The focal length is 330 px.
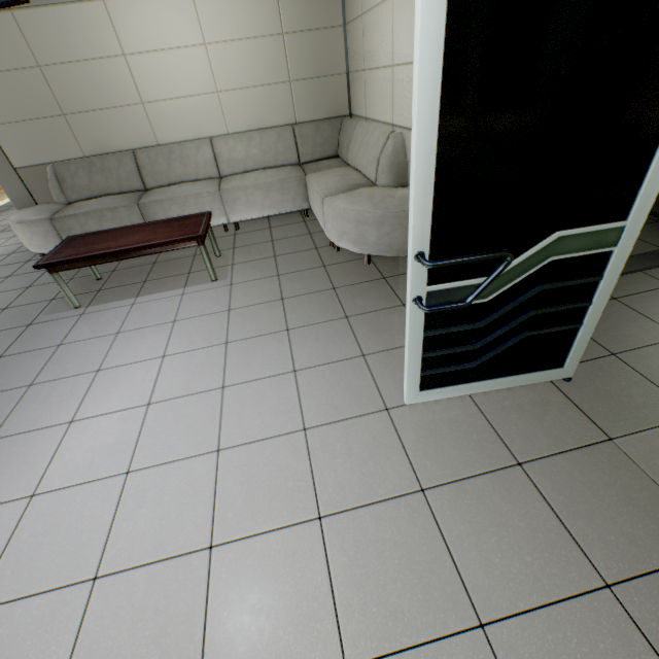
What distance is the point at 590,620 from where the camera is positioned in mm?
1152

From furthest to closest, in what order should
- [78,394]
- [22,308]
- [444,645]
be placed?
[22,308] → [78,394] → [444,645]

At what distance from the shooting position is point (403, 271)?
10.7ft

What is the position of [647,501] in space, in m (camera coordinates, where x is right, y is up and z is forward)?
(1.37, -0.74, 1.42)

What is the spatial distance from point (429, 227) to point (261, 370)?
5.07 feet

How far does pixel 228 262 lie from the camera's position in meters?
3.93

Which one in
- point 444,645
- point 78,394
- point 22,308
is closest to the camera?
point 444,645

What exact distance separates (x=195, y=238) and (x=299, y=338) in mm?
1559

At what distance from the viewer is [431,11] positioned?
933 mm

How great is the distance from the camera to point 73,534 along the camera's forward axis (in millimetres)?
1594

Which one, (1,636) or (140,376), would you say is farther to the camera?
(140,376)

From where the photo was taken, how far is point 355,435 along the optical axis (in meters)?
1.85

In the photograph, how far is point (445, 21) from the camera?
0.95 metres

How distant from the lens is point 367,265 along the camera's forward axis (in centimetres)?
345

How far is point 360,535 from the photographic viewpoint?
1.45 m

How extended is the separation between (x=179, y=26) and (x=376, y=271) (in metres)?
3.96

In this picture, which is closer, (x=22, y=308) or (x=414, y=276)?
(x=414, y=276)

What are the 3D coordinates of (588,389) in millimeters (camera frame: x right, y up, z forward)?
(1500, -349, 1909)

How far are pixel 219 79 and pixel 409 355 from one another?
4.78 metres

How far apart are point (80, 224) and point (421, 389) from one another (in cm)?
477

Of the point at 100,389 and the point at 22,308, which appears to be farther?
the point at 22,308

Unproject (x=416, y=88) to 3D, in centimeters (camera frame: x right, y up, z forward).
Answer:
(27, 76, 104)

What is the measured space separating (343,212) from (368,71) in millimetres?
2090
